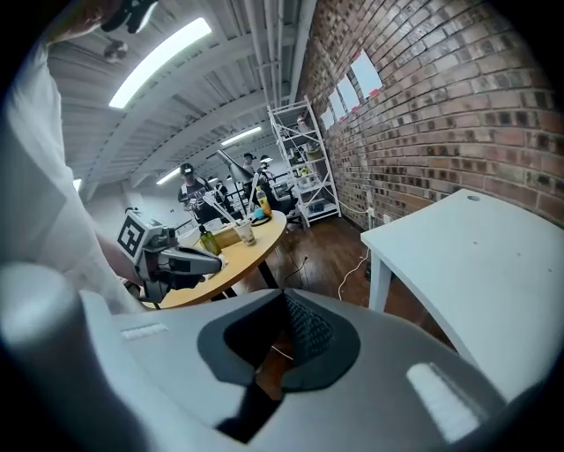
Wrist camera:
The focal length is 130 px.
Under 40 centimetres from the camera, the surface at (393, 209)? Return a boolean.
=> False
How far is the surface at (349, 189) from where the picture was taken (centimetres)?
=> 156.1 centimetres
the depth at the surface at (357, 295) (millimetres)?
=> 897 millimetres
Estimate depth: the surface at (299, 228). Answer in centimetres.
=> 236.3 centimetres
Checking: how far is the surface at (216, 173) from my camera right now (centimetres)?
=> 434.7 centimetres
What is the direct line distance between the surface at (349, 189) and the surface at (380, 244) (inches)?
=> 59.1 inches
